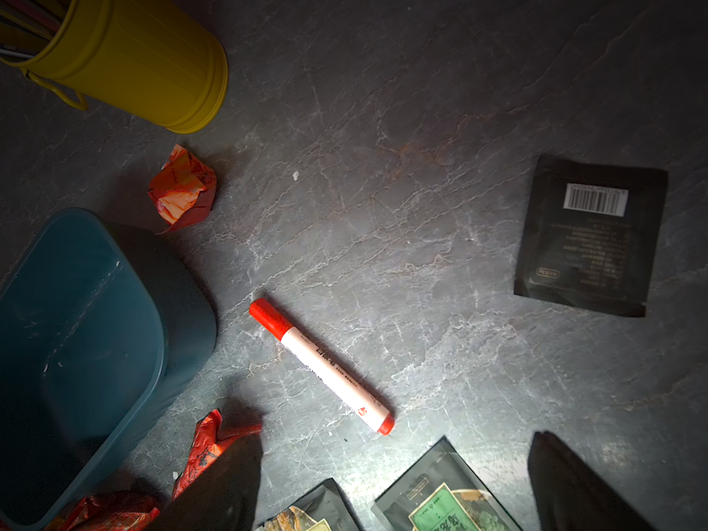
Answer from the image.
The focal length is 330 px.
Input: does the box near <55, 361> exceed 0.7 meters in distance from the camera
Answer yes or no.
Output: No
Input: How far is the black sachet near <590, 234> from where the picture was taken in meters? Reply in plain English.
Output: Maybe 0.199 meters.
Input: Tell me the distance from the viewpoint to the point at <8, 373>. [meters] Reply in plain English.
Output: About 0.364 meters.
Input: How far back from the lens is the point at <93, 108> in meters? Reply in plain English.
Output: It's about 0.380 meters away.
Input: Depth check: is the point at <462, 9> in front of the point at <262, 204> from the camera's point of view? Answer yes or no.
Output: Yes
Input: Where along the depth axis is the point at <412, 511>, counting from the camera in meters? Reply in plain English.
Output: It's 0.241 meters away.
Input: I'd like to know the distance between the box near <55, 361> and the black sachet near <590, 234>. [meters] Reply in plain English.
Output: ~0.517 meters
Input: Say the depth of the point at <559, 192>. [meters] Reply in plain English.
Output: Roughly 0.206 meters.
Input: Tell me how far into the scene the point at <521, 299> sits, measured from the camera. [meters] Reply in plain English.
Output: Its depth is about 0.218 meters.
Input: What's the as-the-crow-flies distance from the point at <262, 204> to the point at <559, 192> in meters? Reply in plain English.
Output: About 0.235 meters, straight-line.
